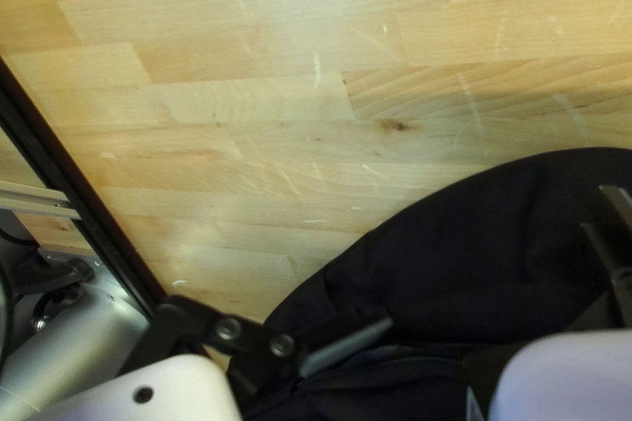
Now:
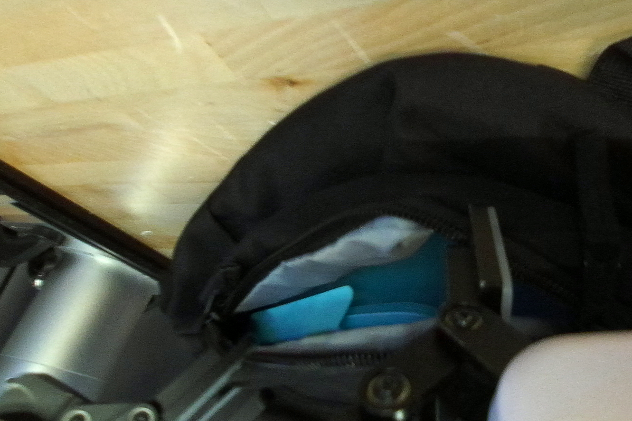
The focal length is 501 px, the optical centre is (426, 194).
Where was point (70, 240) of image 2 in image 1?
[101, 278]
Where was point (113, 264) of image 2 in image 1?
[129, 314]
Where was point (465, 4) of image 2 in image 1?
[574, 70]
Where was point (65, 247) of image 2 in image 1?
[90, 285]
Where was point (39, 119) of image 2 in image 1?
[150, 139]
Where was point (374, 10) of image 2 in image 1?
[497, 67]
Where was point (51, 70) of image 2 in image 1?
[191, 92]
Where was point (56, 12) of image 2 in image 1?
[228, 39]
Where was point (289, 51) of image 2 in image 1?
[411, 97]
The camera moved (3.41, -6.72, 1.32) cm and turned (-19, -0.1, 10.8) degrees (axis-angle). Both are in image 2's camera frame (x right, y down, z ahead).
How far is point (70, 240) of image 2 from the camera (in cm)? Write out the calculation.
Same point in image 1: (101, 278)
Lens distortion: small
Without the rotation = (101, 278) rotated by (19, 0.1, -10.8) degrees = (114, 170)
Disparity in y = 170 − 240 = -70 px
Pixels from centre = 170 − 194 = -24 px
Depth = (focal length × move down − pixels from centre × move ahead) / disparity = (501 × (-6.72) − (-24) × 1.32) / (-70) = (-3366.72 − (-31.68)) / (-70) = -3335.04 / (-70) = 47.6 cm
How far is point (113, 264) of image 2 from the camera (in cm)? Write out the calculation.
Same point in image 1: (129, 314)
Lens distortion: small
Without the rotation = (129, 314) rotated by (19, 0.1, -10.8) degrees = (153, 198)
Disparity in y = 198 − 264 = -66 px
Pixels from centre = 198 − 194 = 4 px
Depth = (focal length × move down − pixels from centre × move ahead) / disparity = (501 × (-6.72) − 4 × 1.32) / (-66) = (-3366.72 − 5.28) / (-66) = -3372 / (-66) = 51.1 cm
